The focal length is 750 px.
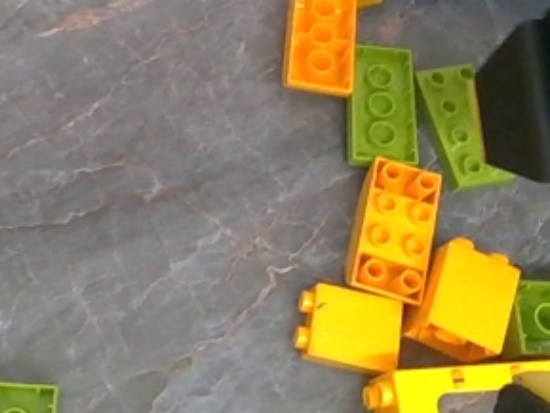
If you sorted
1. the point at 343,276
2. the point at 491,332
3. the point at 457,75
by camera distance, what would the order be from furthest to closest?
1. the point at 457,75
2. the point at 343,276
3. the point at 491,332

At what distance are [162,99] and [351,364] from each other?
152mm

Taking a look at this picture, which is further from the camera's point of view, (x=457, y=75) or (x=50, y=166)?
(x=457, y=75)

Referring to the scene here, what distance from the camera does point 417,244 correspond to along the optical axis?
1.149ft

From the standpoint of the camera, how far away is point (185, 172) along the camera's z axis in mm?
361

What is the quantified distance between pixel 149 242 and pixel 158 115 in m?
0.066

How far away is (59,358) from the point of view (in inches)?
12.66

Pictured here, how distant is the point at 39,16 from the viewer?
0.372 meters

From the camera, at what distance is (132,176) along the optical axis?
0.355 m

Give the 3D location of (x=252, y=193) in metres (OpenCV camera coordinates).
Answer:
(-0.012, -0.007, 0.365)

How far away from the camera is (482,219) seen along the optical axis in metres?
0.385

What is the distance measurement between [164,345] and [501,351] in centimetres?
14.6

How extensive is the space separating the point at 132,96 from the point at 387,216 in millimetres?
135

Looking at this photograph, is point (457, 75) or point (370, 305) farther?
point (457, 75)

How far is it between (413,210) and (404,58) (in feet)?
0.286

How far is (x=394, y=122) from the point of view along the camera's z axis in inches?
15.02

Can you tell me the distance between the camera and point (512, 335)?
348 millimetres

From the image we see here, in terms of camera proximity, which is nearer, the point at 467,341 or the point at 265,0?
the point at 467,341

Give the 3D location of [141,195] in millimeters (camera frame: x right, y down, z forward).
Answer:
(-63, -5, 353)

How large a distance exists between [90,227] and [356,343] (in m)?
0.128

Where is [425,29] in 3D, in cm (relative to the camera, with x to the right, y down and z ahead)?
(8.1, -9.7, 41.6)

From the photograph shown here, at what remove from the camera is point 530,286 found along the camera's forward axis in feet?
1.163

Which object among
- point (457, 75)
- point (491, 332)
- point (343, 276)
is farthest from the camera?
point (457, 75)
